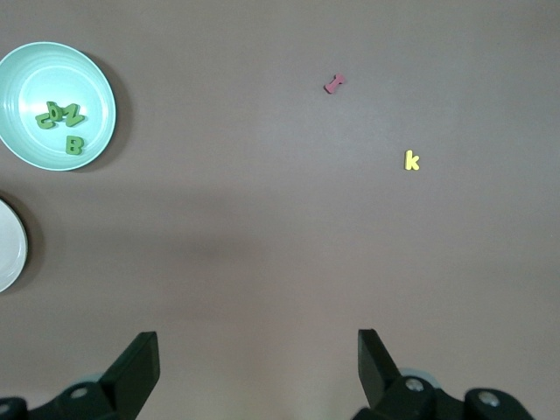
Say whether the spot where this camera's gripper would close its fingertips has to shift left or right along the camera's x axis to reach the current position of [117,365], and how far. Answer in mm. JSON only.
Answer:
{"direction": "left", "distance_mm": 47}

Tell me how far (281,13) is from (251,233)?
367 millimetres

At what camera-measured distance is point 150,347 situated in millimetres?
138

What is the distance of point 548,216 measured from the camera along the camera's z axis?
0.604 meters

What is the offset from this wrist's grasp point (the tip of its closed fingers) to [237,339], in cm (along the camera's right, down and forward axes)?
(-7.2, 18.1, 46.9)

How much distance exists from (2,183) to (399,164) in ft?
2.262

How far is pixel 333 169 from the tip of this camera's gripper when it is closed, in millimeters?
453

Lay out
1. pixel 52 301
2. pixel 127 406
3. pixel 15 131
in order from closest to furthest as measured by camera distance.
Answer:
pixel 127 406, pixel 15 131, pixel 52 301

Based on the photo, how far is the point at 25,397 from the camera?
0.645 m

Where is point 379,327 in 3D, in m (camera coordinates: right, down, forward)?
(0.182, 0.218, 0.633)

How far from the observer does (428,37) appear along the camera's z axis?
553mm

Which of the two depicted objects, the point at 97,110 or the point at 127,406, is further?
the point at 97,110

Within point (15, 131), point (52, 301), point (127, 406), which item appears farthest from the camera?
point (52, 301)

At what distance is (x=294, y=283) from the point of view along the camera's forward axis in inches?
24.31

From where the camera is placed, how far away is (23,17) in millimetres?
539

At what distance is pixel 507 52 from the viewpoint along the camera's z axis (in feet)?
1.832

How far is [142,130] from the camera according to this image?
1.873 ft

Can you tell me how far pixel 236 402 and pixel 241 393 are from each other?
0.022 meters

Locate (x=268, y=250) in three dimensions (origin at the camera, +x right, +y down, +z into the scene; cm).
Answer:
(-2.5, 7.0, 60.7)

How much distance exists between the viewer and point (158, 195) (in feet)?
1.932

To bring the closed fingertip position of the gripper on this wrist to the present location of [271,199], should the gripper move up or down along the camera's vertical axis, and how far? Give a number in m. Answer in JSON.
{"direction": "up", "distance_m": 0.080}

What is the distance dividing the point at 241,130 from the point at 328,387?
0.509 metres

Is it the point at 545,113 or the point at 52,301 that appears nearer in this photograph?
the point at 545,113

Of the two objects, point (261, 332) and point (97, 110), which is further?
point (261, 332)

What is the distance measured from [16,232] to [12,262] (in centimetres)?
5.6

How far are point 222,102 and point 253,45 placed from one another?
0.346 ft

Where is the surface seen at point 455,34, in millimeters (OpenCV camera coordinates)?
(286, -292, 553)
